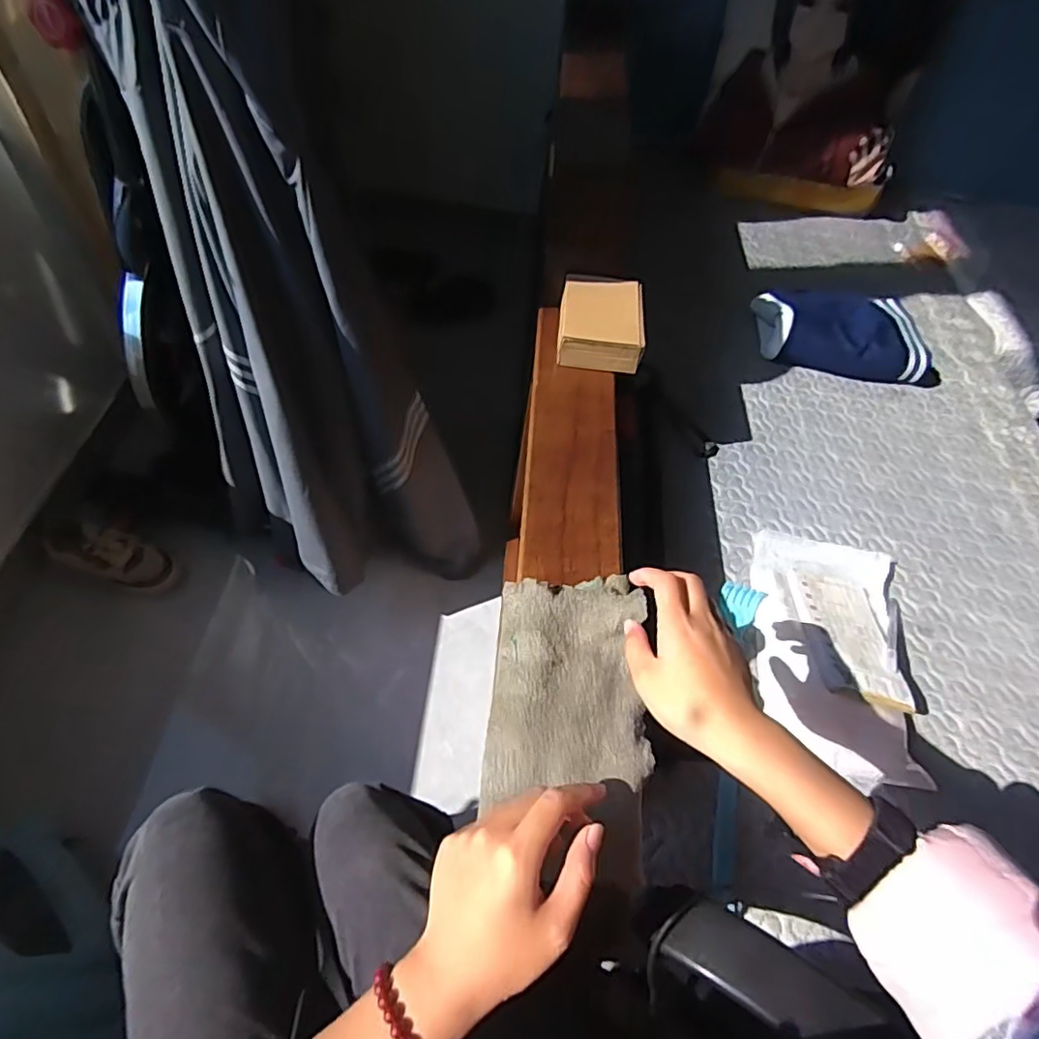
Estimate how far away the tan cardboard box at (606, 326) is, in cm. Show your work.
Edges: (602, 280), (602, 372)
Actual size ≈ 11.2 cm
Size in pixels = 372 − 280 = 92 px
Focal length ≈ 580 px
Depth = focal length × actual size / size in pixels = 580 × 11.2 / 92 = 70.6 cm
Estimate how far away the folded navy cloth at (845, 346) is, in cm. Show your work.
Edges: (756, 333), (932, 354)
Actual size ≈ 30.3 cm
Size in pixels = √((932 − 756)² + (354 − 333)²) = 177 px
Depth = focal length × actual size / size in pixels = 580 × 30.3 / 177 = 99.3 cm
